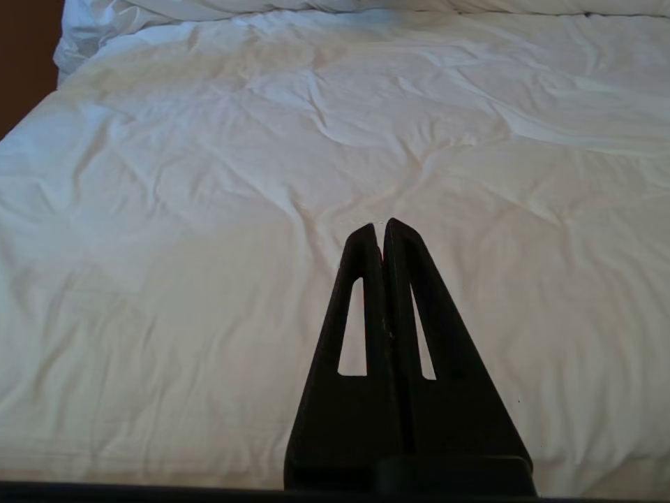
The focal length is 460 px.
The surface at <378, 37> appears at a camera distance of 40.0 inches.
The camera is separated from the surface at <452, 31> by 40.7 inches.
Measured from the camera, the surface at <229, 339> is 17.1 inches away.
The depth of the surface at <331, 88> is 32.7 inches.
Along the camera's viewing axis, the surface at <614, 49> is 36.7 inches out.
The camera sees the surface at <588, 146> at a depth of 26.1 inches.
